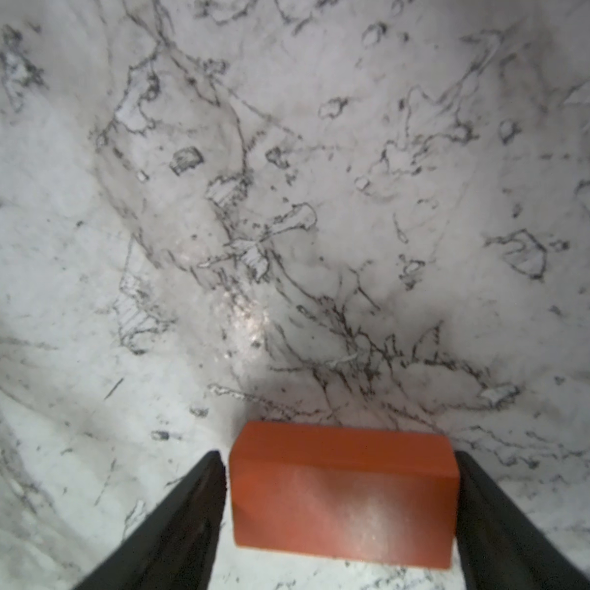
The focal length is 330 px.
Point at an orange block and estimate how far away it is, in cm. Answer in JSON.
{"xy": [334, 492], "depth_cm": 8.5}
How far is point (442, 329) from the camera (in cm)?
8.9
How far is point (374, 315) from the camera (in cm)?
9.0
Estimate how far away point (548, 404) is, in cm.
9.1
